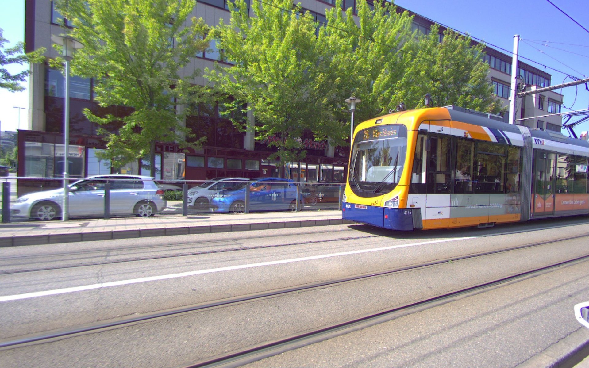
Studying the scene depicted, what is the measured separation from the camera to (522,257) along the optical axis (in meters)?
5.46

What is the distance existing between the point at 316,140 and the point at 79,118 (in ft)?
54.0

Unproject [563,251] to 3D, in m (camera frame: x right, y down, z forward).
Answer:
(5.36, 1.27, 6.07)

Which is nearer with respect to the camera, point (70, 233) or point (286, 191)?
point (70, 233)

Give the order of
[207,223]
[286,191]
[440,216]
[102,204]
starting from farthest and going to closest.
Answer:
1. [286,191]
2. [102,204]
3. [440,216]
4. [207,223]

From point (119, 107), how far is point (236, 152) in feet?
25.4

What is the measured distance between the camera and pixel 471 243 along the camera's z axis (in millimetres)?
6459

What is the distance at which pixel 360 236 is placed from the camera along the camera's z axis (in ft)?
22.3

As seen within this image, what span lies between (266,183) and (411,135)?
634cm

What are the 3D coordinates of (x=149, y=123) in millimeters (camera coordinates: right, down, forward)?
(-5989, -2478, 12319)

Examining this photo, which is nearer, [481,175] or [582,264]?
[582,264]

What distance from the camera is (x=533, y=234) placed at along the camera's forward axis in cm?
802

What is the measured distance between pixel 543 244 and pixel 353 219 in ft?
15.1

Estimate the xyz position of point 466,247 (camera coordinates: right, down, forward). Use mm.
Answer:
(3406, 1189, 6054)

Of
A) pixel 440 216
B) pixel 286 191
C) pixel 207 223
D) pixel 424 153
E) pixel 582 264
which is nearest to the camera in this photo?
pixel 582 264

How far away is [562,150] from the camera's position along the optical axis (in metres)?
11.5

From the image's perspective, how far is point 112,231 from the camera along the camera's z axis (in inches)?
244

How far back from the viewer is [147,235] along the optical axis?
20.4 ft

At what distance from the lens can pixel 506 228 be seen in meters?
8.73

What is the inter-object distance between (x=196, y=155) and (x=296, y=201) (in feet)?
33.3

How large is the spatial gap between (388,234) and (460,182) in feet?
9.82

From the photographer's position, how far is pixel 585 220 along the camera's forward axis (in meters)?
11.2

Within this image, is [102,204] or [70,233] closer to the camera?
[70,233]
